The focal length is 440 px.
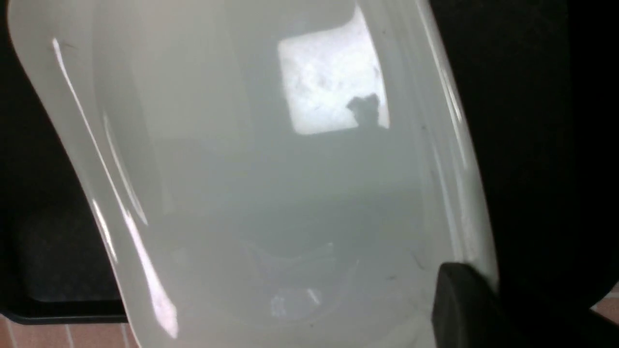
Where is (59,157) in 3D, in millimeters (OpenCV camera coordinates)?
(-164, -15, 280)

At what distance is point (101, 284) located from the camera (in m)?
0.297

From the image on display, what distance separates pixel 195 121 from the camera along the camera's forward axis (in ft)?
0.822

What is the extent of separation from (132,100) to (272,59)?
87mm

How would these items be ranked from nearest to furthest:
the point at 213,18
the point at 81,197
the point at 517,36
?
the point at 517,36 < the point at 213,18 < the point at 81,197

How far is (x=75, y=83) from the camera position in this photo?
261mm

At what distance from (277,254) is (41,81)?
17.8 centimetres

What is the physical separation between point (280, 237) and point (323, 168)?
0.048 m

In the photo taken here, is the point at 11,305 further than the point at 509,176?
Yes

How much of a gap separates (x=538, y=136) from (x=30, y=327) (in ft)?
1.187

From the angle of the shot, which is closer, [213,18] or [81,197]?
[213,18]

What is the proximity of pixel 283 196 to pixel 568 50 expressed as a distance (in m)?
0.157

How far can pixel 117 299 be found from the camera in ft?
0.970

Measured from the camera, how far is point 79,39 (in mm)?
252

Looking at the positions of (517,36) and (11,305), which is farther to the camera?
(11,305)

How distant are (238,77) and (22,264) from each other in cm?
21.3

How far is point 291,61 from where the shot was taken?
23.3cm

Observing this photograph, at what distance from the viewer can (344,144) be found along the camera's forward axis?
23.6cm

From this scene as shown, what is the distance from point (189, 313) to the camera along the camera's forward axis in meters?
0.266

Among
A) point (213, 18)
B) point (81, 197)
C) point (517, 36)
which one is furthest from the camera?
point (81, 197)

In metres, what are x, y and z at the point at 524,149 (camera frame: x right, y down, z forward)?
(0.100, -0.016, 0.214)

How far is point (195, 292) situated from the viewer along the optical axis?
266 millimetres

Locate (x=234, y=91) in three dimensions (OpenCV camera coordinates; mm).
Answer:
(-46, -50, 243)
